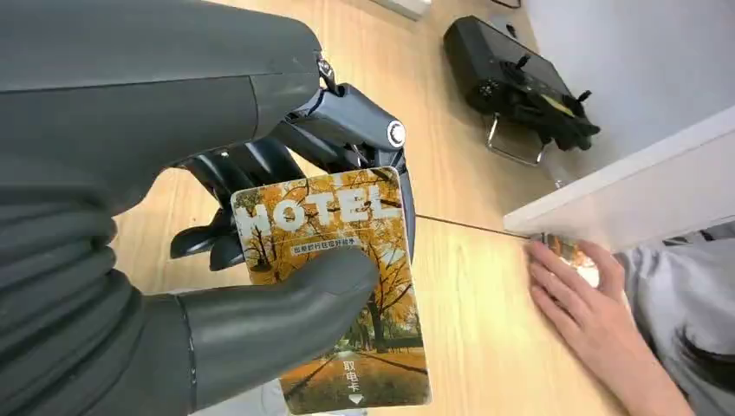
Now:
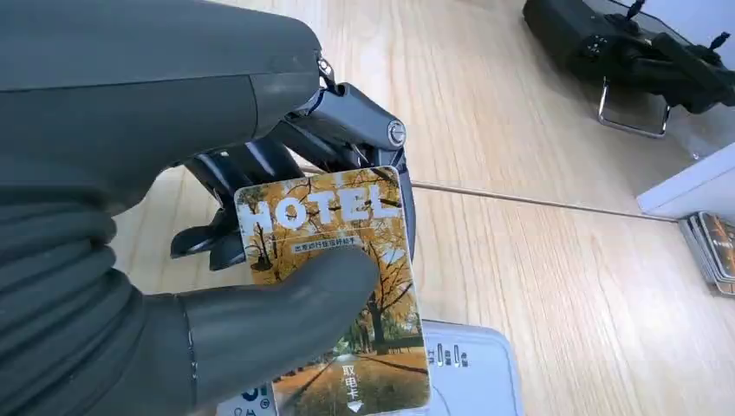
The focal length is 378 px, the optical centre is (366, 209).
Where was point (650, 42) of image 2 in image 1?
[528, 93]
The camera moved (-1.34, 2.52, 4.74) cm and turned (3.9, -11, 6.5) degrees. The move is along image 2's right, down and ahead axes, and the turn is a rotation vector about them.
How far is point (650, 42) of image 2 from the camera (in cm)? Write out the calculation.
Same point in image 1: (528, 93)
Lens distortion: small
With the camera's turn undone = (528, 93) rotated by (-3.9, 11, -6.5) degrees = (603, 87)
Disparity in x = 603 − 650 = -47 px
Pixels from centre = 603 − 366 = 237 px
Depth = (focal length × move right − pixels from centre × move ahead) ÷ disparity = (378 × (-1.34) − 237 × 4.74) ÷ (-47) = (-506.52 − 1123.38) ÷ (-47) = -1629.9 ÷ (-47) = 34.7 cm
